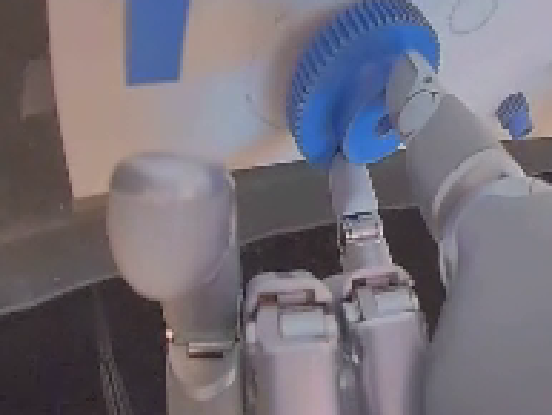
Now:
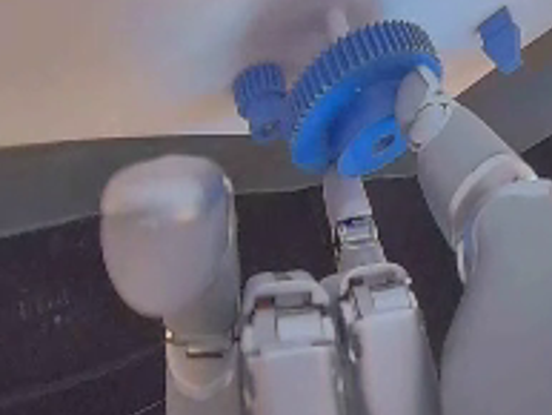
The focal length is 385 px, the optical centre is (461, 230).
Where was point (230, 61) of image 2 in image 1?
[504, 84]
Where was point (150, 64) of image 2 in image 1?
[468, 88]
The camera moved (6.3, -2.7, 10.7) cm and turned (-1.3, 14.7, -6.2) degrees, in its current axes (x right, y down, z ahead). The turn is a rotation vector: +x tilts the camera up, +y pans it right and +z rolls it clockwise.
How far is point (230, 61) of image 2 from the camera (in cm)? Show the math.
In image 1: (504, 84)
Lens distortion: too large to triangulate
Depth by eye ≈ 12.6 cm
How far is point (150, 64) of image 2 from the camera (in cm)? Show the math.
In image 1: (468, 88)
Lens distortion: too large to triangulate
Depth by eye ≈ 10.1 cm
